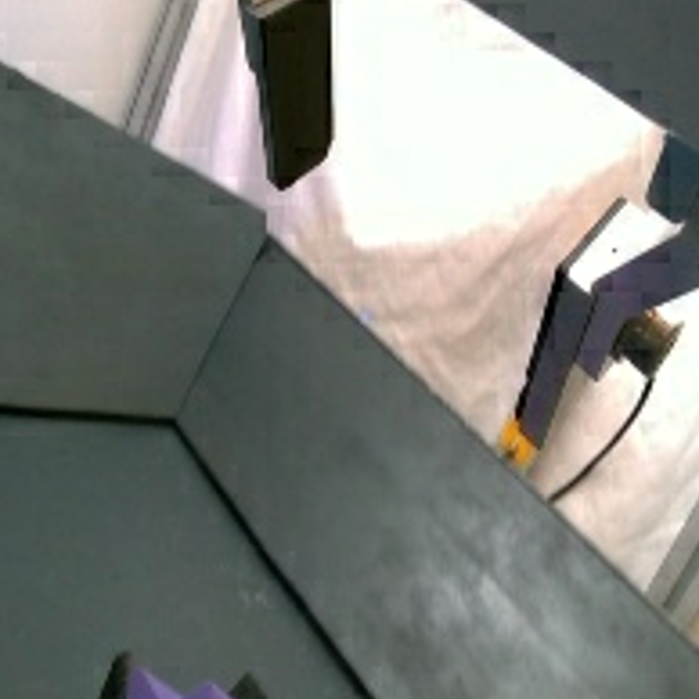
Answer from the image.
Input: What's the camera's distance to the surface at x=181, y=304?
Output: In this image, the depth of the surface at x=181, y=304 is roughly 57.6 cm.
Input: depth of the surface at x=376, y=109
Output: From the lens, the surface at x=376, y=109 is about 70.8 cm away.
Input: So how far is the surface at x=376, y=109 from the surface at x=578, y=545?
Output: Measured point to point, the surface at x=376, y=109 and the surface at x=578, y=545 are 45.3 cm apart.
